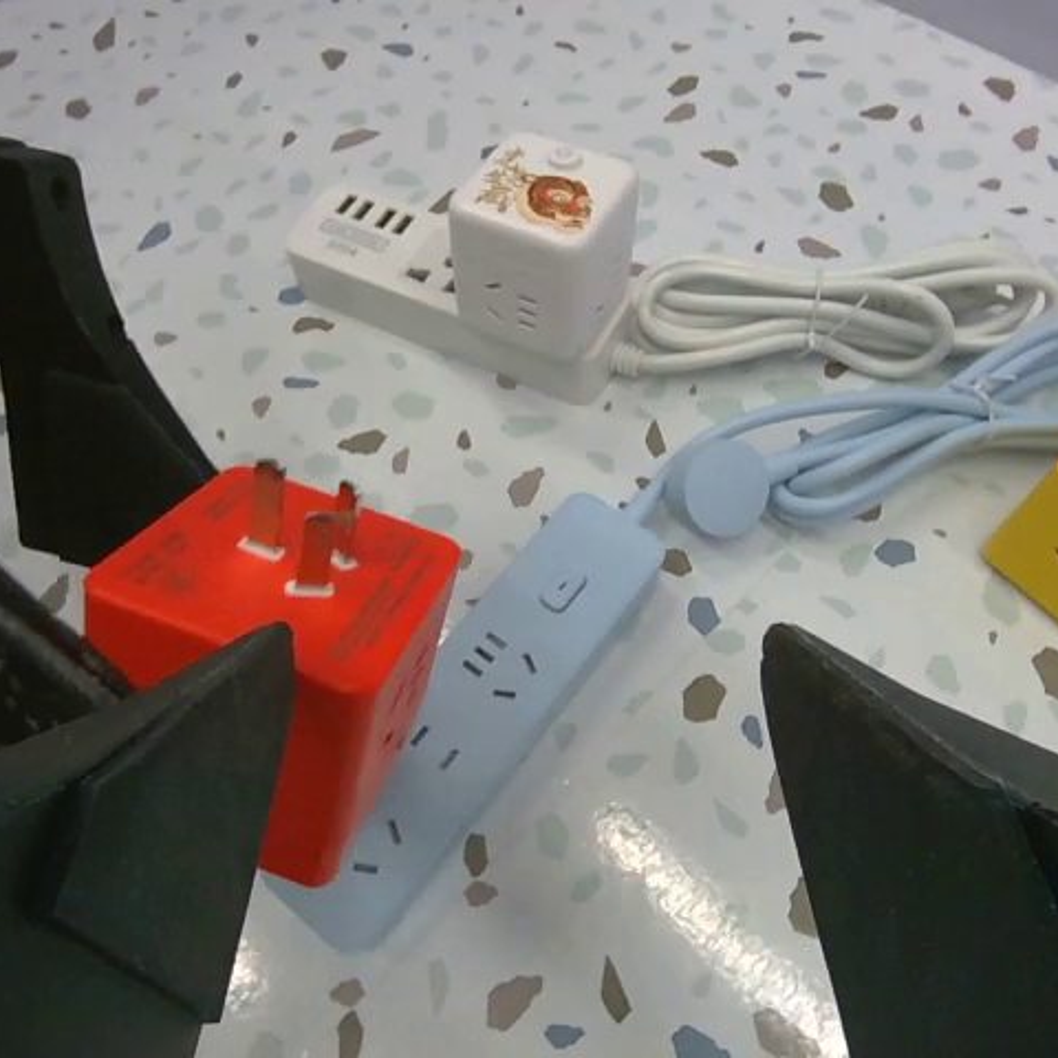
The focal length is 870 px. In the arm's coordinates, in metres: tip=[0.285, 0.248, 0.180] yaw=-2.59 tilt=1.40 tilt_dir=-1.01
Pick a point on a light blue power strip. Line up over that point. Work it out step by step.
Light blue power strip: pixel (527, 644)
Spot straight below the gripper: (557, 842)
Error right in the picture ≈ -0.009 m
Error up in the picture ≈ 0.060 m
Picture right, in the arm's axes = (cos(yaw), sin(yaw)) = (cos(-2.59), sin(-2.59)) = (-0.852, -0.524)
Picture up, in the arm's axes = (-sin(yaw), cos(yaw)) = (0.524, -0.852)
Move = error right · picture right + error up · picture up = -0.009 · (-0.852, -0.524) + 0.060 · (0.524, -0.852) = (0.039, -0.046) m
Goal = tip + move = (0.285, 0.248) + (0.039, -0.046) = (0.324, 0.202) m
Distance to move = √(0.039² + (-0.046)²) = 0.060 m
Lined up before moving (within 0.02 m)? 0.060 ≥ 0.02, so no
